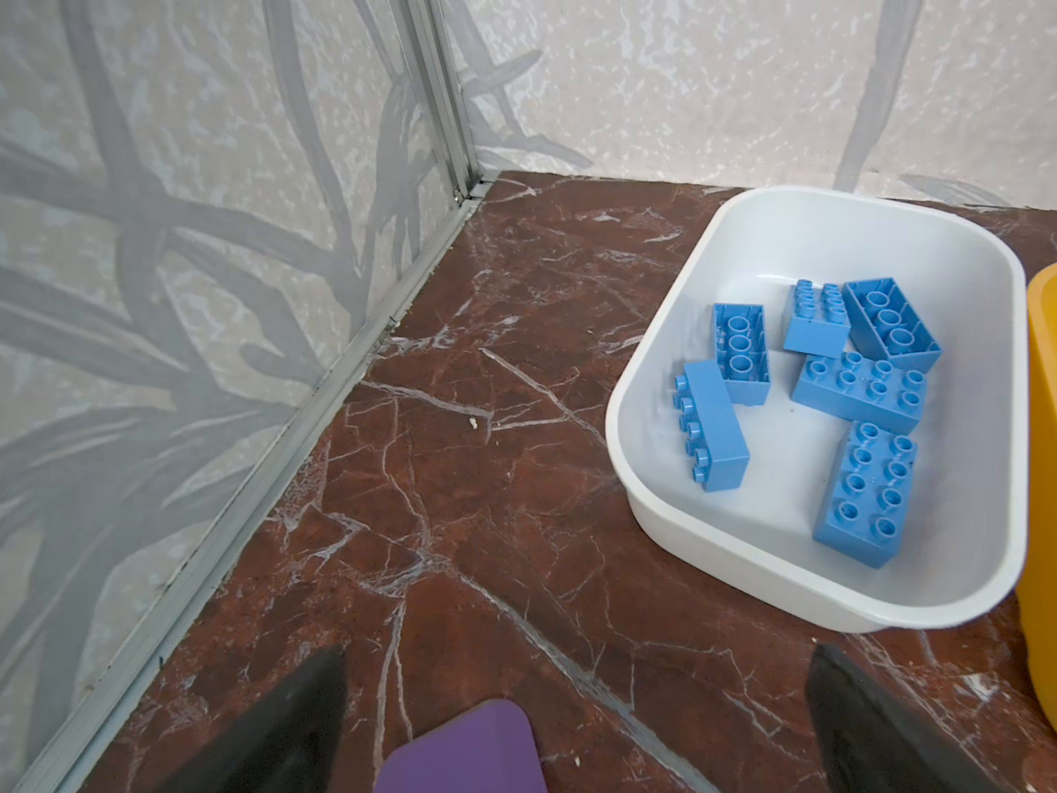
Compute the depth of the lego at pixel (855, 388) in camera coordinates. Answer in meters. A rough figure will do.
0.27
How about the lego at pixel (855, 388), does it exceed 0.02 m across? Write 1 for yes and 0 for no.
1
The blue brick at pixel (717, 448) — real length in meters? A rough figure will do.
0.07
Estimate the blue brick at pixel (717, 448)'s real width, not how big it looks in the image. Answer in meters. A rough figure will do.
0.03
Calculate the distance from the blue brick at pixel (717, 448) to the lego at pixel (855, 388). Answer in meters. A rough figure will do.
0.10
